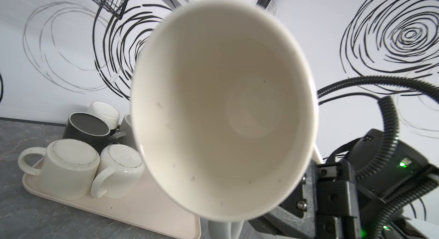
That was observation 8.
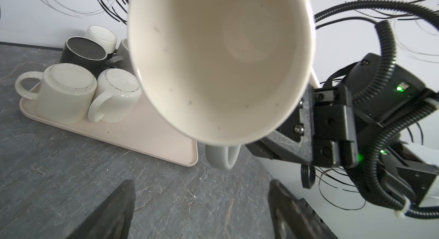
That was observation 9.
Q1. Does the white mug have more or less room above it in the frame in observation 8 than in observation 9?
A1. More

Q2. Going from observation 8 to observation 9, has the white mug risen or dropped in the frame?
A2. Risen

